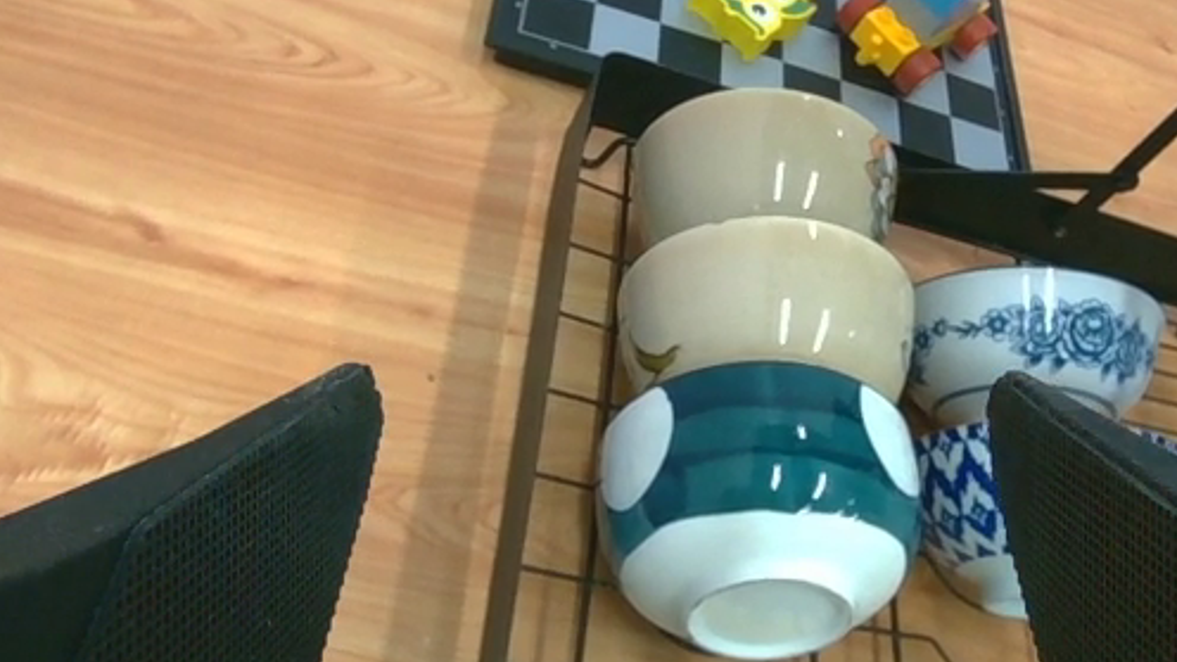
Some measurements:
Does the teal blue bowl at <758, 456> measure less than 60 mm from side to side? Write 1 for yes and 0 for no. 0
